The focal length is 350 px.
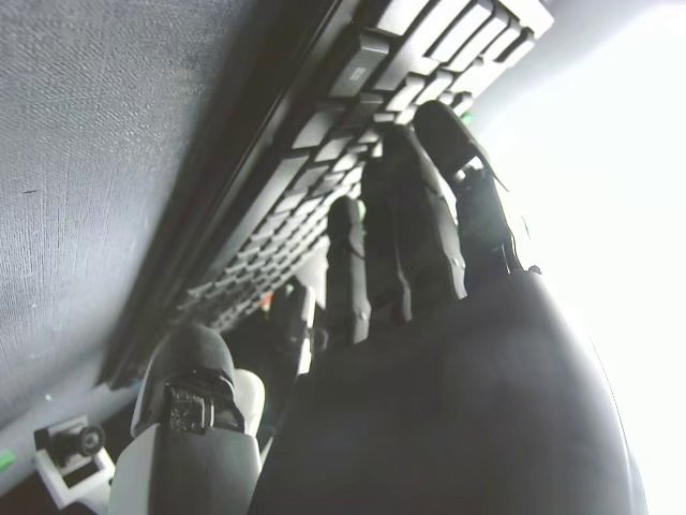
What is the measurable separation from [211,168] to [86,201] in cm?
4.3

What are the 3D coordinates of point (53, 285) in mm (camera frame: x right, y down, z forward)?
(-124, 5, 137)

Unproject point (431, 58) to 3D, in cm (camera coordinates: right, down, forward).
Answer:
(2.3, -7.9, 12.8)

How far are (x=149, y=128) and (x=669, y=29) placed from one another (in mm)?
454

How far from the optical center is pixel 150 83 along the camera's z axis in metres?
0.09

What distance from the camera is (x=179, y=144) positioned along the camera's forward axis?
0.12 metres

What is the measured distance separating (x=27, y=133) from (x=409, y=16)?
0.10m

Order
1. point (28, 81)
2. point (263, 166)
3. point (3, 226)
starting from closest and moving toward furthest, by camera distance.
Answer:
point (28, 81) → point (3, 226) → point (263, 166)

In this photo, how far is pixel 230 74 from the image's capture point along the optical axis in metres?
0.10

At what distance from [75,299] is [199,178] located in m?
0.09

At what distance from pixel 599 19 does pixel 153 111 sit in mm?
421

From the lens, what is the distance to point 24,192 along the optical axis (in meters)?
0.09

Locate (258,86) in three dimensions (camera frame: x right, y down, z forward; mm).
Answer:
(-33, -58, 108)

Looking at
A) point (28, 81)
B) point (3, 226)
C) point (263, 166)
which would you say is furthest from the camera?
point (263, 166)

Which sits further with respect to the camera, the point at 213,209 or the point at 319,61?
the point at 213,209

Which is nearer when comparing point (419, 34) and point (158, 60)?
point (158, 60)

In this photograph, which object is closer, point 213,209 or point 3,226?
point 3,226

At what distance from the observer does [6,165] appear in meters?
0.08

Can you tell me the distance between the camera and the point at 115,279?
0.565ft

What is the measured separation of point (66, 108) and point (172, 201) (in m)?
0.07

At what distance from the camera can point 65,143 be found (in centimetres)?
8.4

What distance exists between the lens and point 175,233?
16.9 centimetres

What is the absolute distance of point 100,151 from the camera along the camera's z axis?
0.09 m
